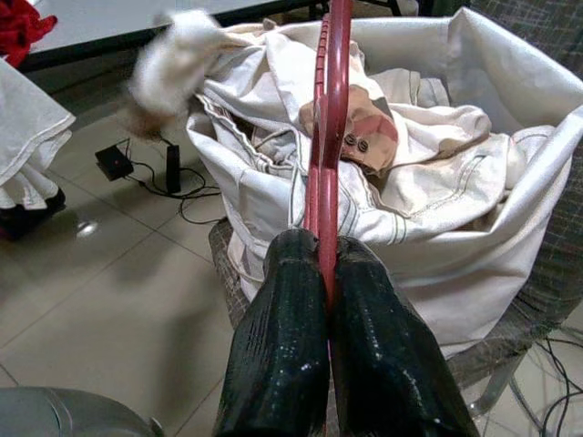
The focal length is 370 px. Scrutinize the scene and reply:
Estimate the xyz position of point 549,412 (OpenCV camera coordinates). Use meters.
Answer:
(0.567, 0.430, 0.802)

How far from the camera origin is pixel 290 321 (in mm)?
62

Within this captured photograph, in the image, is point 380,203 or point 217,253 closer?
point 380,203

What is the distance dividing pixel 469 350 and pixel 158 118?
48.5 cm

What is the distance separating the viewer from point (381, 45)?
0.479 metres

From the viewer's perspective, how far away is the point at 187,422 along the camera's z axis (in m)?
0.818

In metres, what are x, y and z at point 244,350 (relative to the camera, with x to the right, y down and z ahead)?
(-0.008, 0.023, 0.063)

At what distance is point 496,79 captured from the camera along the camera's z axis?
38.9cm

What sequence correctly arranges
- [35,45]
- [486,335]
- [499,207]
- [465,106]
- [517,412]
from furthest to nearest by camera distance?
1. [517,412]
2. [35,45]
3. [486,335]
4. [465,106]
5. [499,207]

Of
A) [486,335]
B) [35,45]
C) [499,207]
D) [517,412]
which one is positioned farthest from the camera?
[517,412]

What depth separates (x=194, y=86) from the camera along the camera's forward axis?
411 mm

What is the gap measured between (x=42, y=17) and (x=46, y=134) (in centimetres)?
32.7

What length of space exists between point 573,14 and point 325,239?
58.0 cm

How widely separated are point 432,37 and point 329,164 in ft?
1.458

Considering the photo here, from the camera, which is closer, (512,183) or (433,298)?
(512,183)

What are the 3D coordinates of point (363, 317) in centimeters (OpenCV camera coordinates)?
(1.2, 1.8, 6.3)

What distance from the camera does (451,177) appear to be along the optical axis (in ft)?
1.055

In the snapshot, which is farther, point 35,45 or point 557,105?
point 35,45

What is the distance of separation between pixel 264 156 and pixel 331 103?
0.934 feet

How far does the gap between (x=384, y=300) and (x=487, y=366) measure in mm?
542

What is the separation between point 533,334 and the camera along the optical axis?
0.525 meters

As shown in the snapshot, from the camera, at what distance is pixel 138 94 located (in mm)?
391

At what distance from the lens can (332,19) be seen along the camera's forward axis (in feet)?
0.274
